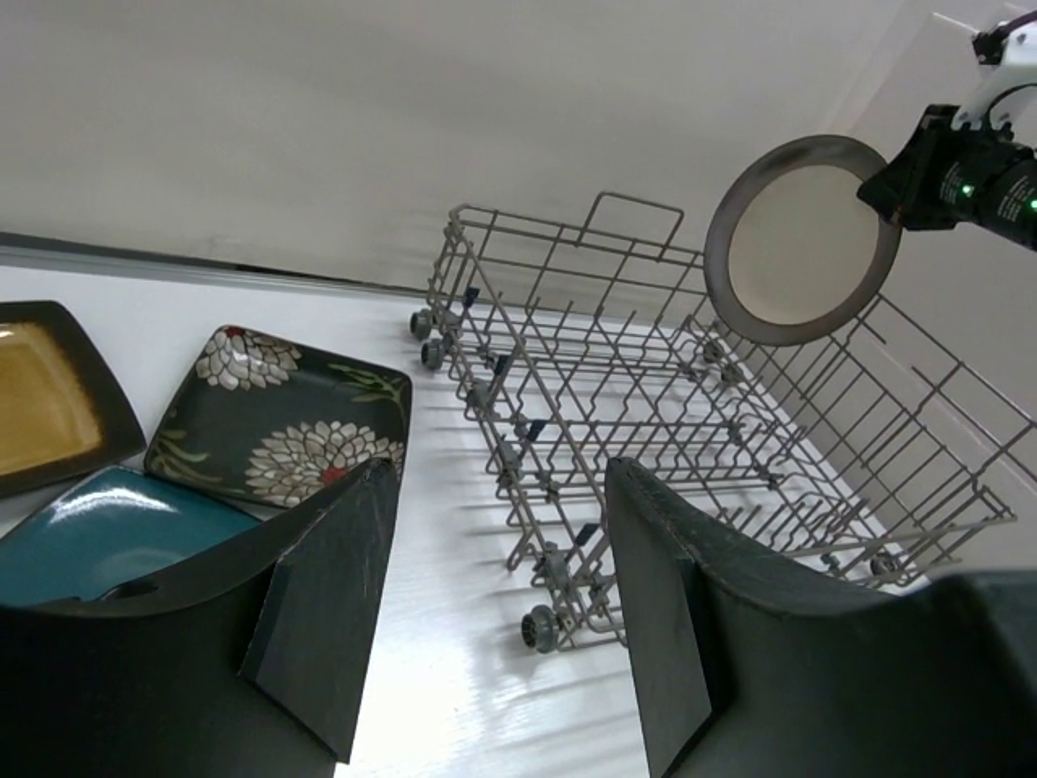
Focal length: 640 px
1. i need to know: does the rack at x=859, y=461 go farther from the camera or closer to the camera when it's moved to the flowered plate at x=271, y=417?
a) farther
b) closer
b
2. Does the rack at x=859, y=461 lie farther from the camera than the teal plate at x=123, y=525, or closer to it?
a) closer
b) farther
b
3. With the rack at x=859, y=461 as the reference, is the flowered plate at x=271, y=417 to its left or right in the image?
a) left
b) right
a
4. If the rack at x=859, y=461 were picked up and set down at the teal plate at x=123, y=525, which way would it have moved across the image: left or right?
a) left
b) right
a
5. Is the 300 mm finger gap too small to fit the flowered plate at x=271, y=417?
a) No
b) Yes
a
